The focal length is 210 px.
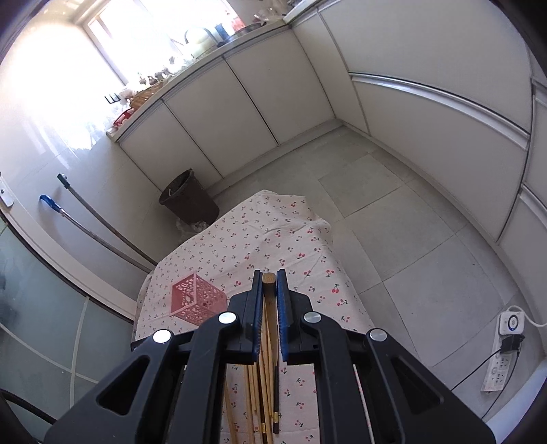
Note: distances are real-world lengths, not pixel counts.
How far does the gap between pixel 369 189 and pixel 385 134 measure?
0.809 ft

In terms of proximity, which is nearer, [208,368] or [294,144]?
[208,368]

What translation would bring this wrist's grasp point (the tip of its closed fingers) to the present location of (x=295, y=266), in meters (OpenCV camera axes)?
(0.050, 0.044, 0.277)

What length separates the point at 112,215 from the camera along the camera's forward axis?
0.800m

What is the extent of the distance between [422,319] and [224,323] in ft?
1.855

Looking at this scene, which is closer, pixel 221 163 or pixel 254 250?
pixel 254 250

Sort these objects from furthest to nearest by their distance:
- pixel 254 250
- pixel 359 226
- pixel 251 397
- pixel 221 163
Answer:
pixel 221 163 → pixel 359 226 → pixel 254 250 → pixel 251 397

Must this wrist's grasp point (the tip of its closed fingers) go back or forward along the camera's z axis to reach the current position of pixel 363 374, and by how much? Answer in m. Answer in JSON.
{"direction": "back", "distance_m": 0.071}

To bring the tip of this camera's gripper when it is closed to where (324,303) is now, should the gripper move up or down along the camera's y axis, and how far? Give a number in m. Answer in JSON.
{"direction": "down", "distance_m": 0.093}

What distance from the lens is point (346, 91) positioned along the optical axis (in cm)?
77.9

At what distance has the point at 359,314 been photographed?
288mm

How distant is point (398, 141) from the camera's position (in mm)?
644

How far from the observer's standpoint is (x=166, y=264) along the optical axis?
0.657 m

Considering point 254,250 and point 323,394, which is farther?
point 254,250

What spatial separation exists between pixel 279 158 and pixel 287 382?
4.022ft

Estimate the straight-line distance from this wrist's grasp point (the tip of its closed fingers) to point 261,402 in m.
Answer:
0.279

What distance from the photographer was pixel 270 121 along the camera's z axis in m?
1.109

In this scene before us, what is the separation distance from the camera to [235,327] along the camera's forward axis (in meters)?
0.077

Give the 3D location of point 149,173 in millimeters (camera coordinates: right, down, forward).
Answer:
(-768, -337, 1165)

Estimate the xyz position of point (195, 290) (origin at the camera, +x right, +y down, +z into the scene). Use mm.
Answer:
(-135, 118, 354)

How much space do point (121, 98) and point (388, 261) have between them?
1.961 m

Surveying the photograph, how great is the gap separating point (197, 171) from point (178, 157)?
15.1 cm

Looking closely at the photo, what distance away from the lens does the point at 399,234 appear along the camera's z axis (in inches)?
23.35

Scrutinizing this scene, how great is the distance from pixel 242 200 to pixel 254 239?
727mm

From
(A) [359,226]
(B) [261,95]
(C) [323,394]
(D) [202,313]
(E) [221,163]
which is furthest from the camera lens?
(E) [221,163]

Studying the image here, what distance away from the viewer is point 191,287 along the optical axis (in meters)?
0.406

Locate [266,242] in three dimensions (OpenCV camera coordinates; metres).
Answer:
(-0.008, 0.037, 0.479)
